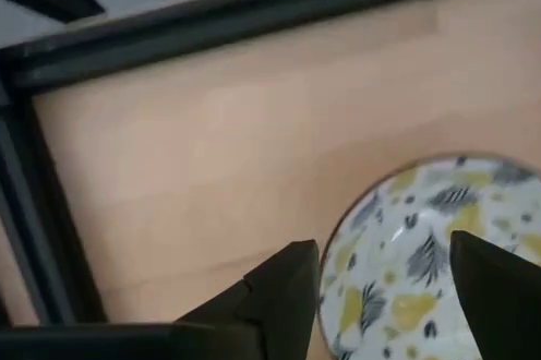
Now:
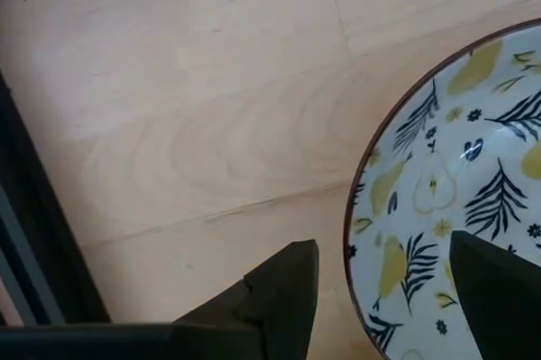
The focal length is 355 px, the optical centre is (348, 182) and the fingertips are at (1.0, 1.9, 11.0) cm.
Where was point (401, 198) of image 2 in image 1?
[359, 257]
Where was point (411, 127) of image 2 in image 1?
[363, 213]
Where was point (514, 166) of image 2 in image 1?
[441, 232]
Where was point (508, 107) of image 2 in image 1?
[433, 196]
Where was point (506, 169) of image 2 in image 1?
[435, 234]
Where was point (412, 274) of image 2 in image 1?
[366, 313]
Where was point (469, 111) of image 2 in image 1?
[406, 198]
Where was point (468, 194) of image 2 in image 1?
[408, 253]
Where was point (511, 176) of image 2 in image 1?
[438, 239]
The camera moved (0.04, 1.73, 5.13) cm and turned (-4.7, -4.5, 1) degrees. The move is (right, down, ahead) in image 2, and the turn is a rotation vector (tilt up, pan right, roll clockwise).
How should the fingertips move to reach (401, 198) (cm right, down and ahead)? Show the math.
Match in image 1: (359, 257)
Lens distortion: small
Corrected for the turn = (359, 257) rotated by (4.7, 4.5, -1) degrees = (388, 227)
Parallax in y = 227 - 198 = 29 px
Pixels from centre = 227 - 182 = 45 px
Depth = (focal length * move down - pixels from centre * move ahead) / parallax = (355 * 1.73 - 45 * 5.13) / 29 = (614.15 - 230.85) / 29 = 383.3 / 29 = 13.2 cm
Right of the camera = (x - centre x) * depth / focal length = (401 - 348) * 13.2 / 355 = 2.0 cm
Down from the camera = (y - centre y) * depth / focal length = (198 - 182) * 13.2 / 355 = 0.6 cm
Offset = (right, down, depth) - fingertips = (2.0, 0.6, 13.2) - (1.0, 1.9, 11.0) = (1.0, -1.3, 2.2) cm
Would the fingertips close on that exact spot? no
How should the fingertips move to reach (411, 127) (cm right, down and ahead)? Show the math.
Match in image 1: (363, 213)
Lens distortion: small
Corrected for the turn = (363, 213) rotated by (4.7, 4.5, -1) degrees = (391, 183)
Parallax in y = 183 - 127 = 56 px
Pixels from centre = 183 - 182 = 1 px
Depth = (focal length * move down - pixels from centre * move ahead) / parallax = (355 * 1.73 - 1 * 5.13) / 56 = (614.15 - 5.13) / 56 = 609.02 / 56 = 10.9 cm
Right of the camera = (x - centre x) * depth / focal length = (411 - 348) * 10.9 / 355 = 1.9 cm
Down from the camera = (y - centre y) * depth / focal length = (127 - 182) * 10.9 / 355 = -1.7 cm
Offset = (right, down, depth) - fingertips = (1.9, -1.7, 10.9) - (1.0, 1.9, 11.0) = (0.9, -3.6, -0.1) cm
Would the fingertips close on that exact spot? no
